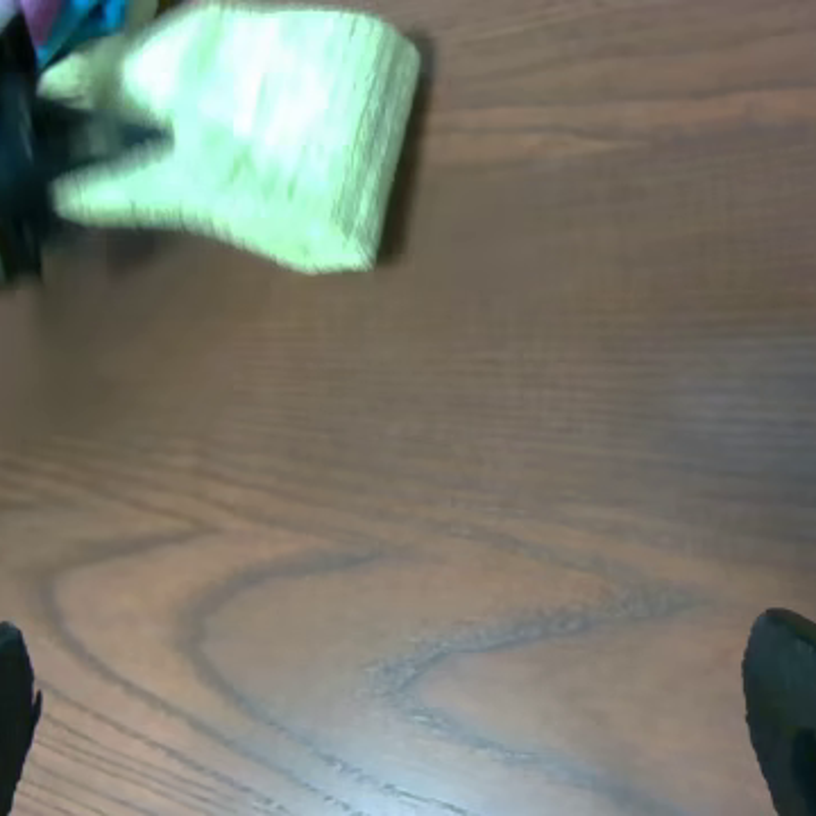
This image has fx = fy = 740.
EE vertical move in image to aim at the green cloth near (275, 87) - Up
sideways offset of the green cloth near (275, 87) from fingertips - Left 47 millimeters
jaw tips to the green cloth near (275, 87) forward along the gripper's pointing direction - 302 millimeters
